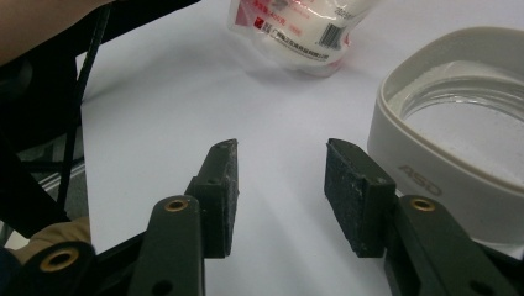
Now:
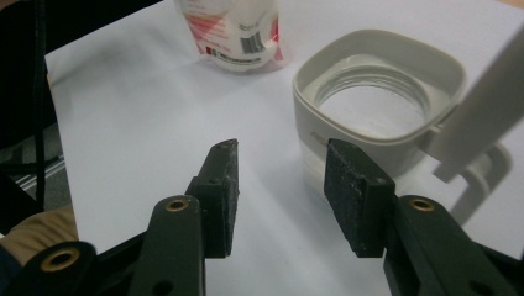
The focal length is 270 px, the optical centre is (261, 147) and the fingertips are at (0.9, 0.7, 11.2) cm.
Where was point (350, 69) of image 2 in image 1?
[445, 81]
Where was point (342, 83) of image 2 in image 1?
[432, 98]
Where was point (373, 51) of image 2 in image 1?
[482, 57]
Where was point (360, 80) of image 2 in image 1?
[456, 95]
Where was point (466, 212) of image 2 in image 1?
out of view
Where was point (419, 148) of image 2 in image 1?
out of view
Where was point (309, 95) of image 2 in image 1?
[394, 106]
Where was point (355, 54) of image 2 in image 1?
[455, 61]
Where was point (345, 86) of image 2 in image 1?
[434, 102]
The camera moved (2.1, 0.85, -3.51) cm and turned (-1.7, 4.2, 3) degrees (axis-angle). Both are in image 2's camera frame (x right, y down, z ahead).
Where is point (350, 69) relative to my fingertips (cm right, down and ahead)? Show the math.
Same point in image 1: (445, 81)
Lens distortion: small
Corrected for the turn = (445, 81) rotated by (1.7, -4.2, -3) degrees = (415, 67)
Shift in x = 415 - 350 = 65 px
Pixels from centre = 415 - 261 = 154 px
Depth = (focal length × move right - pixels from centre × move ahead) / shift = (270 × 2.1 - 154 × (-3.51)) / 65 = (567 - (-540.54)) / 65 = 1107.54 / 65 = 17.0 cm
Right of the camera = (x - centre x) × depth / focal length = (350 - 261) × 17.0 / 270 = 5.6 cm
Down from the camera = (y - centre y) × depth / focal length = (69 - 147) × 17.0 / 270 = -4.9 cm
From the fingertips = (right, down, depth) - fingertips = (5.6, -4.9, 17.0) - (0.9, 0.7, 11.2) = (4.7, -5.6, 5.8) cm
Between the fingers? no
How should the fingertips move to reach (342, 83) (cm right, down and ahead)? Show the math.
Same point in image 1: (432, 98)
Lens distortion: small
Corrected for the turn = (432, 98) rotated by (1.7, -4.2, -3) degrees = (404, 84)
Shift in x = 404 - 342 = 62 px
Pixels from centre = 404 - 261 = 143 px
Depth = (focal length × move right - pixels from centre × move ahead) / shift = (270 × 2.1 - 143 × (-3.51)) / 62 = (567 - (-501.93)) / 62 = 1068.93 / 62 = 17.2 cm
Right of the camera = (x - centre x) × depth / focal length = (342 - 261) × 17.2 / 270 = 5.2 cm
Down from the camera = (y - centre y) × depth / focal length = (83 - 147) × 17.2 / 270 = -4.1 cm
From the fingertips = (right, down, depth) - fingertips = (5.2, -4.1, 17.2) - (0.9, 0.7, 11.2) = (4.3, -4.8, 6.0) cm
Between the fingers? no
